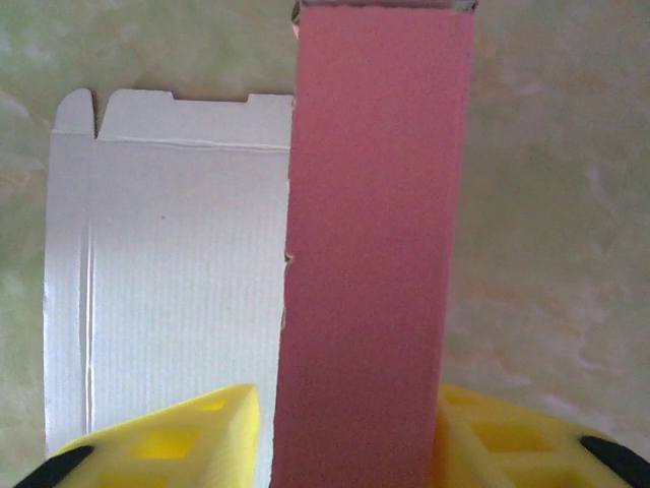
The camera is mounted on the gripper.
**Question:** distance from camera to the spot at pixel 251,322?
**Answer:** Roughly 0.205 m.

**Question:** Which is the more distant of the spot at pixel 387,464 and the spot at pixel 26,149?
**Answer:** The spot at pixel 26,149, by depth.

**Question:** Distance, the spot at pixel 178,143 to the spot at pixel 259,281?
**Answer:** Estimated: 0.082 m.

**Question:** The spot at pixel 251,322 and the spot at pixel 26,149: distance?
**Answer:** Roughly 0.156 m.

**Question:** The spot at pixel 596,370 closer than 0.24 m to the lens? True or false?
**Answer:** True.

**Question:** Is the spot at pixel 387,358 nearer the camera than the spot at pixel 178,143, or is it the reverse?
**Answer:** The spot at pixel 387,358, it seems.

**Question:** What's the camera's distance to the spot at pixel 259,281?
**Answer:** Close to 0.203 m.

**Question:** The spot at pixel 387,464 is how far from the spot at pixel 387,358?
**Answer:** 0.019 m

